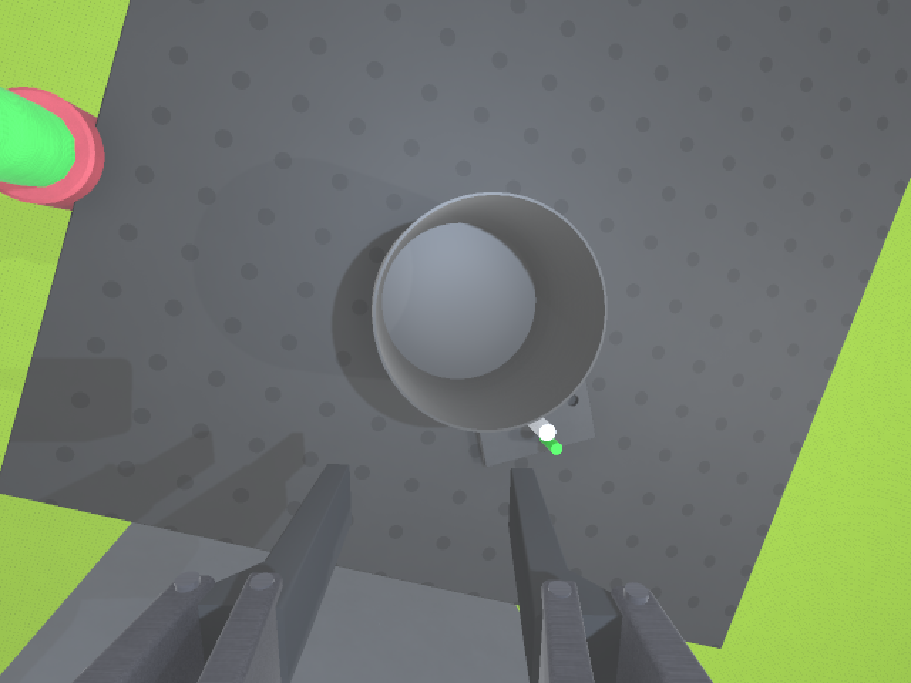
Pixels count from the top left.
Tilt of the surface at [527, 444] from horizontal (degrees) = 0
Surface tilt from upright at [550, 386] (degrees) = 1
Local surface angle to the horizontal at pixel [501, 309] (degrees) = 0
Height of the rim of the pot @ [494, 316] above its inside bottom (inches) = 5
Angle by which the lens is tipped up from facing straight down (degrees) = 13
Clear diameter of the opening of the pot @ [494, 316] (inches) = 7
